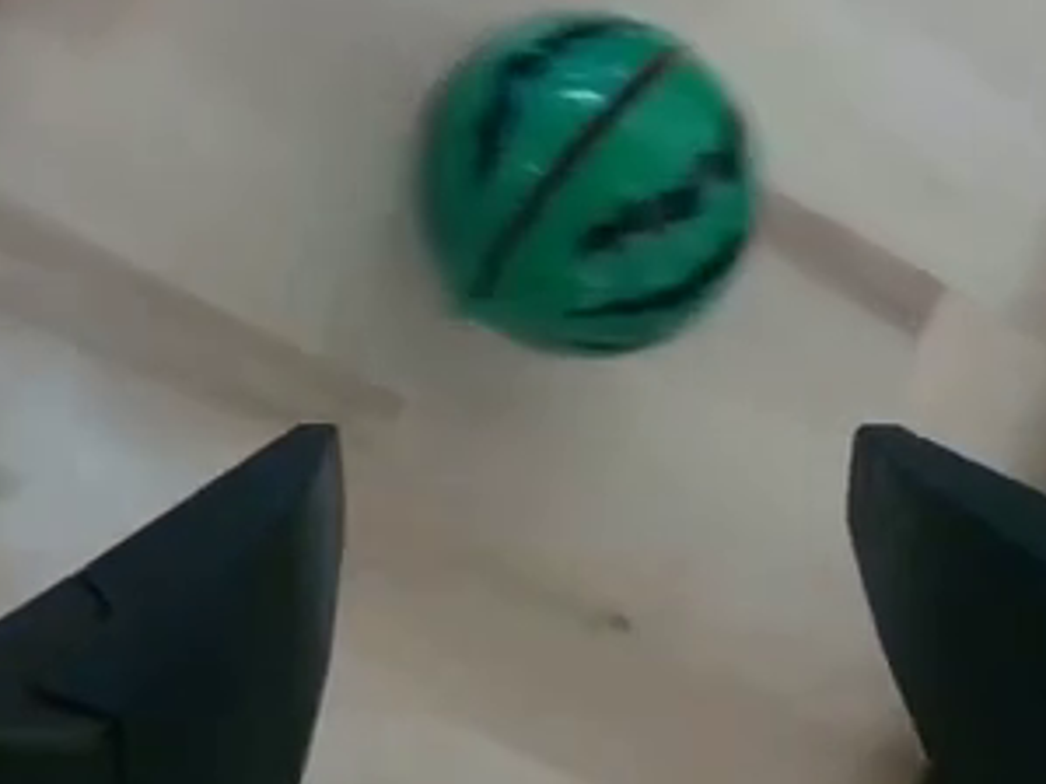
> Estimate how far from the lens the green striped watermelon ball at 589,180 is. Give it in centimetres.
The green striped watermelon ball at 589,180 sits about 18.2 cm away.
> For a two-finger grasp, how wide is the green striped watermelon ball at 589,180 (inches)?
Probably around 2.2 in.
